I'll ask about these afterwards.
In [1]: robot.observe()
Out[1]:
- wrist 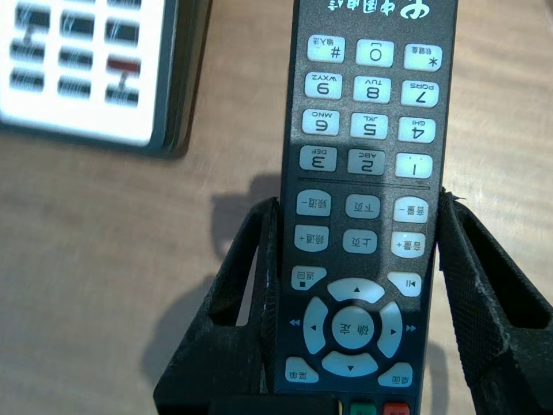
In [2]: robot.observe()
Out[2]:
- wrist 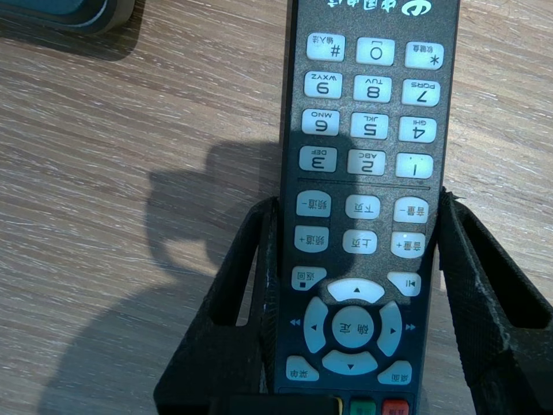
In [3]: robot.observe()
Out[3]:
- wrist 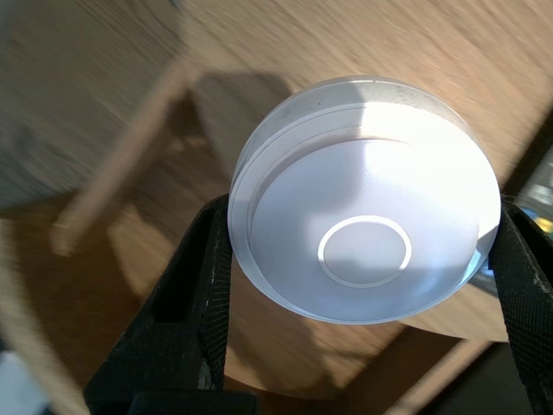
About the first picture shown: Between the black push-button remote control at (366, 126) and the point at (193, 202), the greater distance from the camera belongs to the point at (193, 202).
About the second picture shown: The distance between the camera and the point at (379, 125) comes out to 10.6 cm.
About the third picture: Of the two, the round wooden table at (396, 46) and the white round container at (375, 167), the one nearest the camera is the white round container.
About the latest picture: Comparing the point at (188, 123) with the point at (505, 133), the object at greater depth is the point at (188, 123).
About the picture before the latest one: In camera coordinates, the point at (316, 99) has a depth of 10.7 cm.
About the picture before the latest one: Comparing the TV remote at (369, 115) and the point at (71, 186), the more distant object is the point at (71, 186).
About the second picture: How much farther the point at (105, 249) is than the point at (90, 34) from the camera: 2.7 cm.
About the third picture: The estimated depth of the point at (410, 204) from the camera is 8.5 cm.
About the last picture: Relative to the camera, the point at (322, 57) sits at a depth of 18.6 cm.
